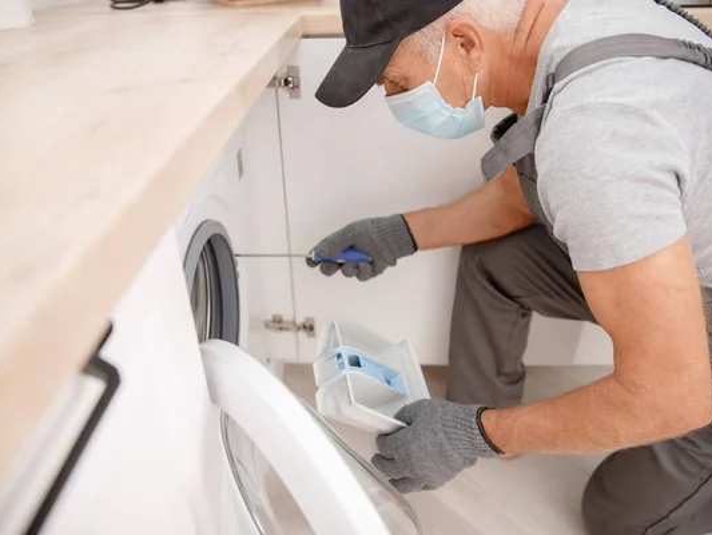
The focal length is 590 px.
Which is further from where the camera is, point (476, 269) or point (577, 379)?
point (577, 379)

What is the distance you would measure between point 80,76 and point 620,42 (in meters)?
0.64

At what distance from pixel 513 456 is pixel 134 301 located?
49.9 inches

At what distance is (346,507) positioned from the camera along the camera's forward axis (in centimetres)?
54

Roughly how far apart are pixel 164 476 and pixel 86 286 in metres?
0.26

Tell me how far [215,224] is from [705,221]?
2.32 feet

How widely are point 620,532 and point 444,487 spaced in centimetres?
39

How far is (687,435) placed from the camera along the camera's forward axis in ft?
3.49

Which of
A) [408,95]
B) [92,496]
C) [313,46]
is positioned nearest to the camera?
[92,496]

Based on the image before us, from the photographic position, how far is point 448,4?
75cm

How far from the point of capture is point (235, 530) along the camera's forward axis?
71cm

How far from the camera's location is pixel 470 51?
816 mm

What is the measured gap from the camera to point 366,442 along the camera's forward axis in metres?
1.48

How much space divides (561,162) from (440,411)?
17.0 inches

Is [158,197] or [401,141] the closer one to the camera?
[158,197]

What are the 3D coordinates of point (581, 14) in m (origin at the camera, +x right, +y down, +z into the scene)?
(0.30, -0.33, 0.78)

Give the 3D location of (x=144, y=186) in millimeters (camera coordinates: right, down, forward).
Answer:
(-139, -53, 387)

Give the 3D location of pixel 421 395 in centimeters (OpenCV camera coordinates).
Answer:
(12, 23, 105)

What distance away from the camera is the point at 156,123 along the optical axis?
1.62ft

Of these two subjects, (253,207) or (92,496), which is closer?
(92,496)

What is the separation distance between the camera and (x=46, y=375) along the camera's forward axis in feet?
0.94

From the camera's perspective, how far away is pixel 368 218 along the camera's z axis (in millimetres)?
1300

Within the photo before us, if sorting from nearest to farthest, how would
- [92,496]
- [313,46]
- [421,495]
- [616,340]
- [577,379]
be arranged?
[92,496]
[616,340]
[313,46]
[421,495]
[577,379]
